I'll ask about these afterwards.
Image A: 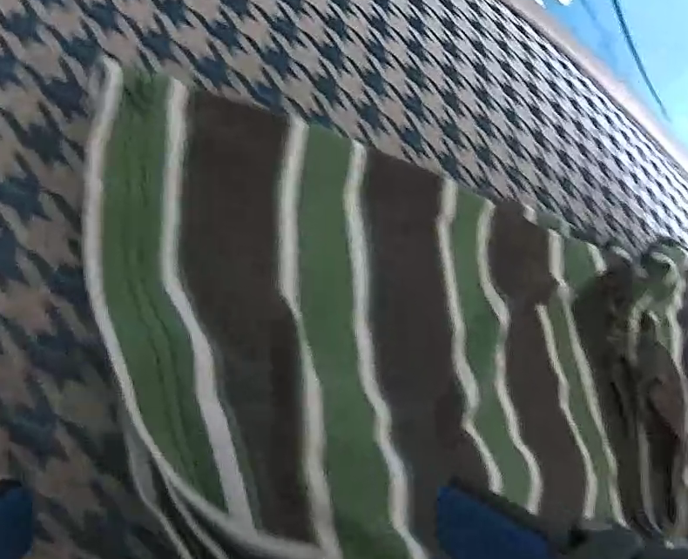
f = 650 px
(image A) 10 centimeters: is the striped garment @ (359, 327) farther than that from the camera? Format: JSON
{"answer": true}
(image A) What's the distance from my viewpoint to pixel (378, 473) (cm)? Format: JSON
{"answer_cm": 20.6}
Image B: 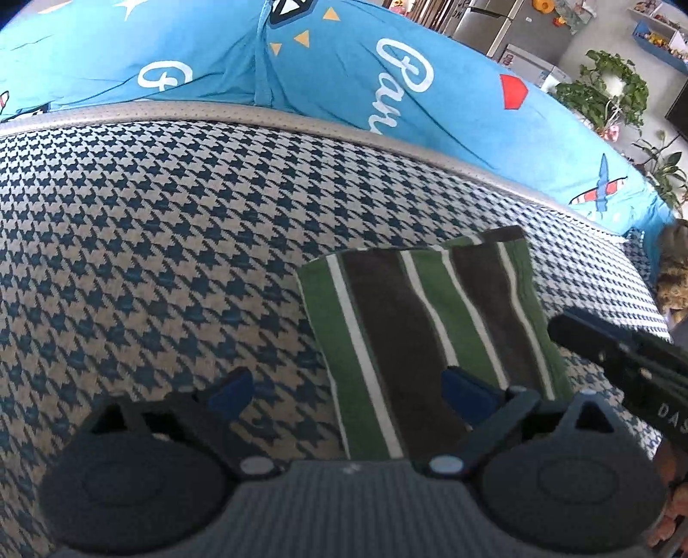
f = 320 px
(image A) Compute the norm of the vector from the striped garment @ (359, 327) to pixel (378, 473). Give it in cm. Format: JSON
{"answer_cm": 5.3}
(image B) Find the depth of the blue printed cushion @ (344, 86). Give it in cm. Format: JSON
{"answer_cm": 32.4}
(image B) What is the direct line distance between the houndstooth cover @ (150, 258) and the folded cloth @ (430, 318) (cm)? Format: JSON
{"answer_cm": 19.0}
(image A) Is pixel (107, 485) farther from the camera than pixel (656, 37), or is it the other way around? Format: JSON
{"answer": "pixel (656, 37)"}
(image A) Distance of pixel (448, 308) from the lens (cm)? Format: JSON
{"answer_cm": 26.2}
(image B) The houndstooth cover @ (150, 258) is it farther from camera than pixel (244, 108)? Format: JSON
{"answer": false}
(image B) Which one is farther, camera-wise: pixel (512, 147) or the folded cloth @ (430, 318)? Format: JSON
{"answer": "pixel (512, 147)"}
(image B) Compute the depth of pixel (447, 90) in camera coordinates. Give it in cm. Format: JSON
{"answer_cm": 34.3}
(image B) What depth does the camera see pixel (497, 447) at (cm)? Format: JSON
{"answer_cm": 6.3}
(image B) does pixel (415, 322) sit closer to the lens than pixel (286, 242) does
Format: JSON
{"answer": true}
